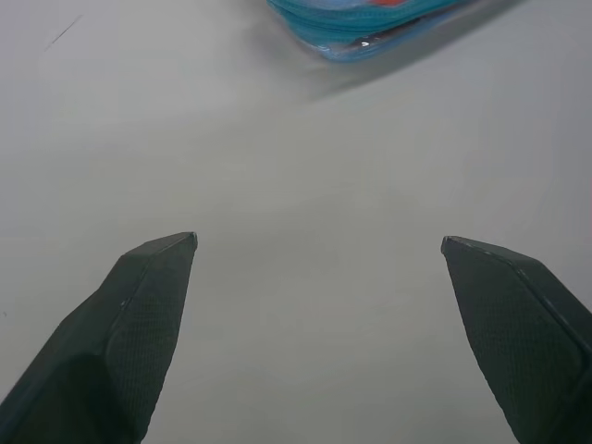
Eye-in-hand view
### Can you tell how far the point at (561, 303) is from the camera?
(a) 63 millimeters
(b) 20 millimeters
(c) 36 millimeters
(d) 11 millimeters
a

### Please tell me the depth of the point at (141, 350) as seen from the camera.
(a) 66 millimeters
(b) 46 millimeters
a

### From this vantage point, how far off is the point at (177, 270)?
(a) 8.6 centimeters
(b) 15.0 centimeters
a

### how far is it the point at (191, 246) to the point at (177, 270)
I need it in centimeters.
1.2 centimeters

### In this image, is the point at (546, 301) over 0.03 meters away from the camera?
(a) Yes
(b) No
a

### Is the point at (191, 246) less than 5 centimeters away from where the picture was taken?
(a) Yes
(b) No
b

